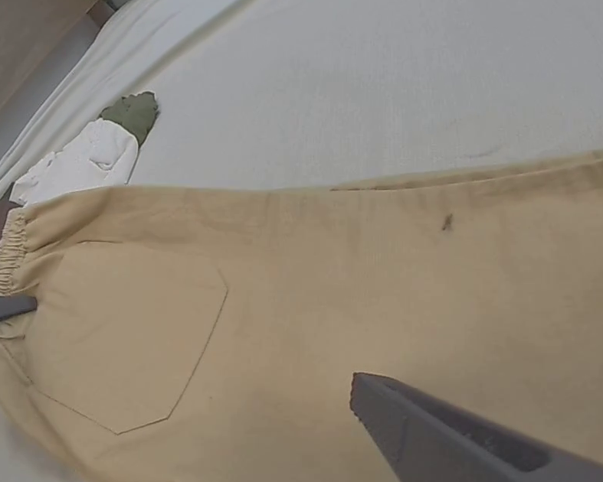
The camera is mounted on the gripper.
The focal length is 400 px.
depth of the spot at pixel [398, 457] = 0.089 m.
nearer of the spot at pixel [400, 466] and the spot at pixel [318, 55] = The spot at pixel [400, 466].
the spot at pixel [220, 66] rearward offset from the spot at pixel [415, 261] = 0.252 m.
Distance (the spot at pixel [415, 261], the spot at pixel [186, 453]) = 0.152 m.
the spot at pixel [232, 452] depth value = 0.183 m.
the spot at pixel [186, 453] observed depth = 0.187 m.
